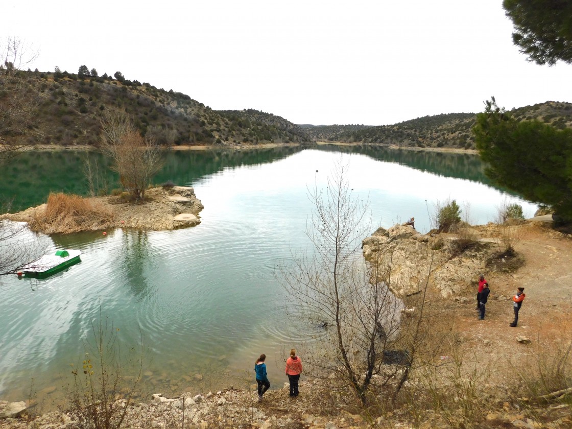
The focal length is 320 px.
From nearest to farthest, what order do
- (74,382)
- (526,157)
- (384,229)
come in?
(74,382) → (526,157) → (384,229)

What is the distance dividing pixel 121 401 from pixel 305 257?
1120 centimetres

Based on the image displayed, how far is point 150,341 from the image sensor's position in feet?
34.7

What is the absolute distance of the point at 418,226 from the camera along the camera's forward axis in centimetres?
2473

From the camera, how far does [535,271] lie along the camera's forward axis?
527 inches

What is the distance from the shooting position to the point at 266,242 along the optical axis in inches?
795

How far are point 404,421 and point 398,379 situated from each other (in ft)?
7.63

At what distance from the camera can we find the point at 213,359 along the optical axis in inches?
390

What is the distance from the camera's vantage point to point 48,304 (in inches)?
495

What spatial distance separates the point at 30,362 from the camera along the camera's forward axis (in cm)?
945

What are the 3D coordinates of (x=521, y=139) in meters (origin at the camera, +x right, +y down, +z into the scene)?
(11.18, -3.56, 15.05)

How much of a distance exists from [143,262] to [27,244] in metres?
7.30

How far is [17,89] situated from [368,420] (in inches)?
393

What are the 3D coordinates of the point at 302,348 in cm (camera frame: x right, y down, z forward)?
(53, 443, 1050)

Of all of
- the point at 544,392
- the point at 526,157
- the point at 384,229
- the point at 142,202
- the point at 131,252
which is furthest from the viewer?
the point at 142,202

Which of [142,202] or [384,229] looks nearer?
[384,229]

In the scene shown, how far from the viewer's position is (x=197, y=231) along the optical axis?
74.4 ft

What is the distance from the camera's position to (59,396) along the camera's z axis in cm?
821

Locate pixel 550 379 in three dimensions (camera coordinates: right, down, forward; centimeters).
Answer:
(460, 287, 550)

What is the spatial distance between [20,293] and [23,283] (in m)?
1.15

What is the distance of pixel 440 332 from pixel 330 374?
405 centimetres

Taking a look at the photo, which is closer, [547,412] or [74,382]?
[547,412]

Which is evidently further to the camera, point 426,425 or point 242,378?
point 242,378
